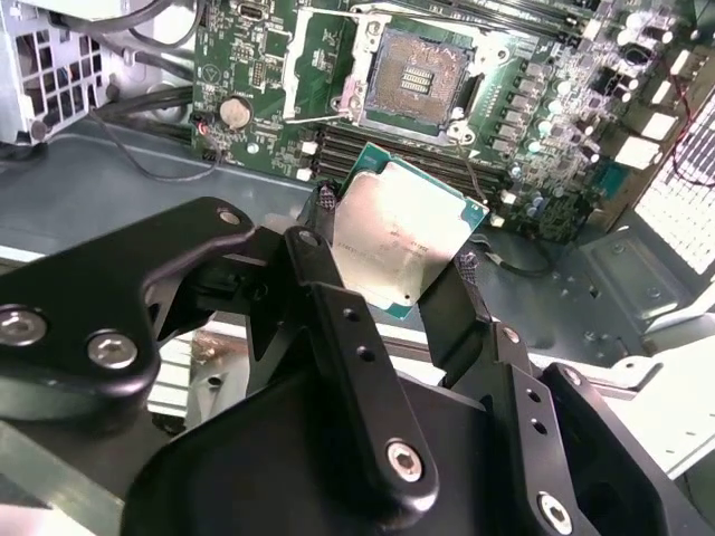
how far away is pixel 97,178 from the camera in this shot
274 mm
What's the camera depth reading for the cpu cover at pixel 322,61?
284 mm
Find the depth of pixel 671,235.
262 mm
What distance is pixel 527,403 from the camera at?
93 mm
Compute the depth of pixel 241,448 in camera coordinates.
62 mm
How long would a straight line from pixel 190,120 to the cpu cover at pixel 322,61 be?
96 mm
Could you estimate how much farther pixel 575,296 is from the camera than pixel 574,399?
183 mm
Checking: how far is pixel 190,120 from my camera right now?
294 mm
